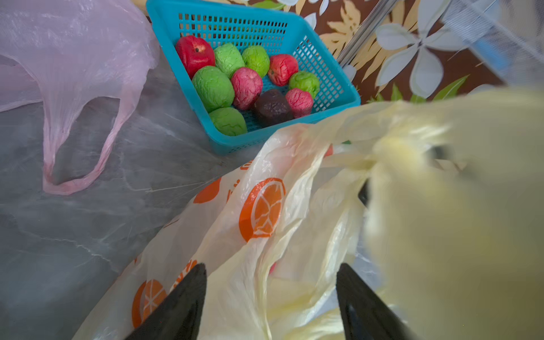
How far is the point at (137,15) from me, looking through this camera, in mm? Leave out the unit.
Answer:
272
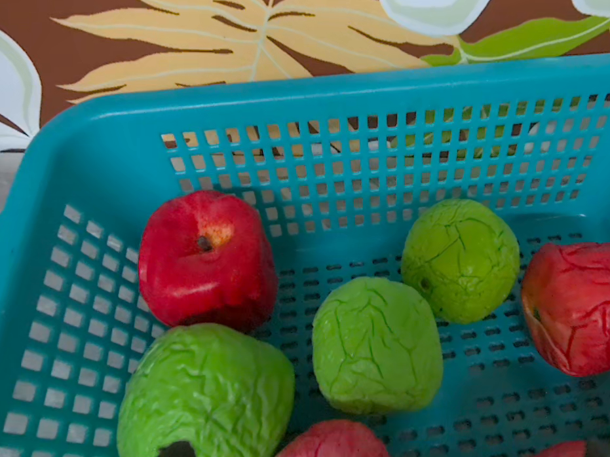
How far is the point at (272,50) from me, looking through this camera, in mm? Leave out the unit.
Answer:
294
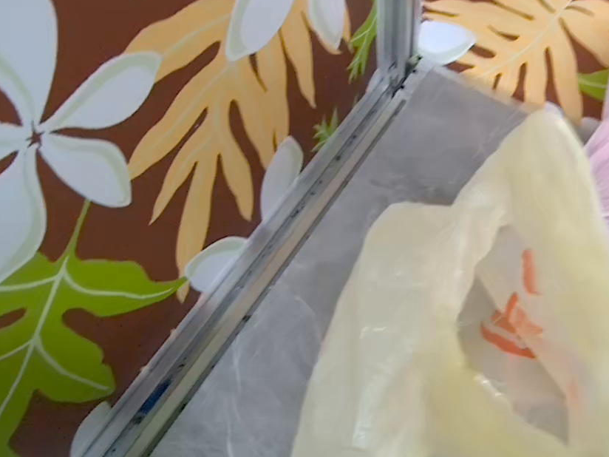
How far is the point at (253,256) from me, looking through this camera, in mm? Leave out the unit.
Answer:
509
